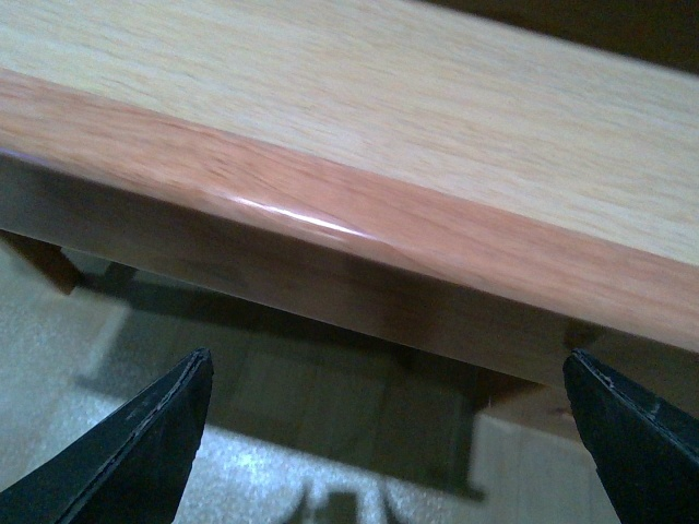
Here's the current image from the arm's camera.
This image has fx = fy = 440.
In this image, the depth of point (114, 358) is roughly 71.0 centimeters.
The range from the camera to point (571, 215) is 12.4 centimeters.
Point (406, 474) and point (341, 214) differ in depth, and the closer of them is point (341, 214).
